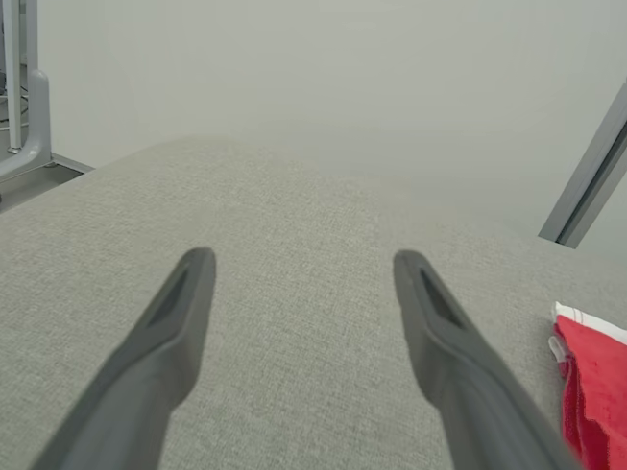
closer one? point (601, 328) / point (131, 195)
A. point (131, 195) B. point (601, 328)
B.
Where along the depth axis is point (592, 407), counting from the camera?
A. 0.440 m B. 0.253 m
B.
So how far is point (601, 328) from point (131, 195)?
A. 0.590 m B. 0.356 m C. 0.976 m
B.
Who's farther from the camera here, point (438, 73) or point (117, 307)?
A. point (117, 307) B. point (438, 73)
B.
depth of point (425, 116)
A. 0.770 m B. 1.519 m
A.
